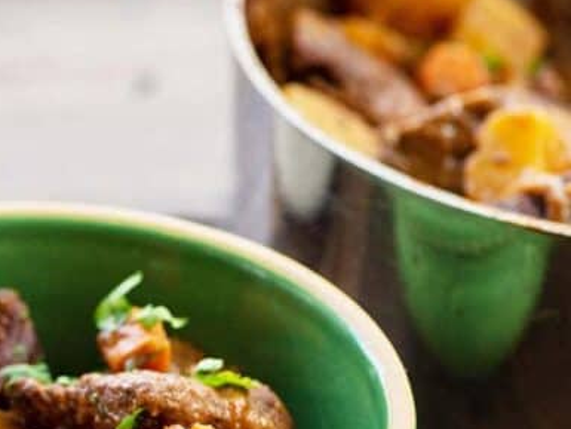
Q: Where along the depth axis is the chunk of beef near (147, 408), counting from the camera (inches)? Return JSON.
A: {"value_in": 22.6}
